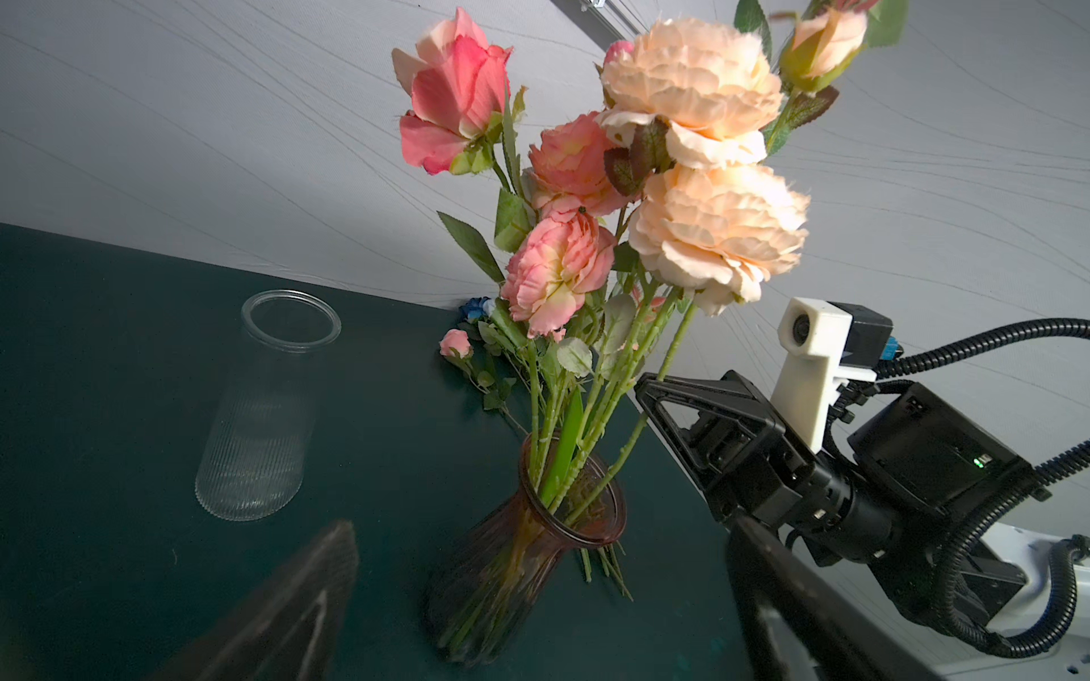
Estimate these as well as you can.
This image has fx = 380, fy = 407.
**Question:** Going by the photo, to move the rose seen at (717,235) to where the brown vase is, would you go right or left?
**Answer:** left

**Question:** Does the rose lie farther from the camera than the brown vase, or closer to it?
**Answer:** closer

**Question:** From this view, does the rose appear narrower than 5 centimetres?
**Answer:** No.

